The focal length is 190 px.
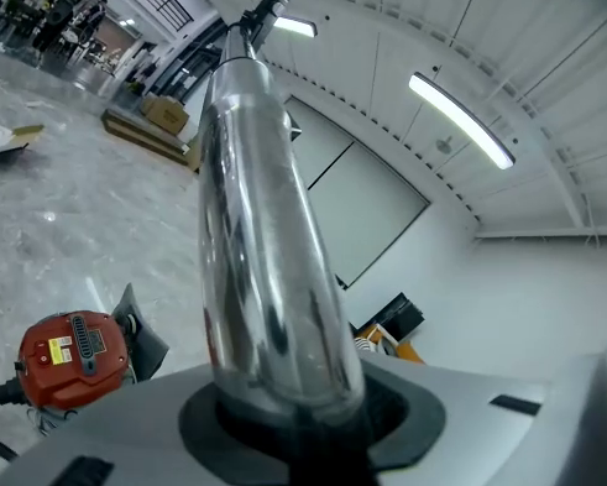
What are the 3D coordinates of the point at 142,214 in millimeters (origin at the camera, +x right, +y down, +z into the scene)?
(-1440, -284, 1388)

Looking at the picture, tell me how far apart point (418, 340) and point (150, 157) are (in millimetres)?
4752

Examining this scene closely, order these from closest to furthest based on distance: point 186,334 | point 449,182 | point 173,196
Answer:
1. point 186,334
2. point 173,196
3. point 449,182

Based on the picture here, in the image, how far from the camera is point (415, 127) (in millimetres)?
2234

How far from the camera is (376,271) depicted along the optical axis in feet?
9.659

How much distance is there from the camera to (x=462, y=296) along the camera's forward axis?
76.96 inches

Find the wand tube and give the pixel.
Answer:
(265, 254)

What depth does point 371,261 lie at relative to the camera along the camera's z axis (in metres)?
3.076

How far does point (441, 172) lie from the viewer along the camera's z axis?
2.518 metres

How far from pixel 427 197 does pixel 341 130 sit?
1.932 meters

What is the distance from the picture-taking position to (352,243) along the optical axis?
3146mm

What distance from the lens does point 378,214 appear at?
3.074 metres

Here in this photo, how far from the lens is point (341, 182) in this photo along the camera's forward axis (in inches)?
126.08

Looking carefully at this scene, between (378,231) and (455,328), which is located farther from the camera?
(378,231)

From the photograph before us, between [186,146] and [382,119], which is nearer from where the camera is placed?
[382,119]

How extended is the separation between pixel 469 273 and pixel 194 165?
17.293 feet

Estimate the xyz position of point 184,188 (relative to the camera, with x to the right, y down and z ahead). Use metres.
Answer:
(-1.788, -0.852, 2.542)

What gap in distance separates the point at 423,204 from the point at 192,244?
3468 millimetres

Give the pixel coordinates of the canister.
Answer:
(73, 356)
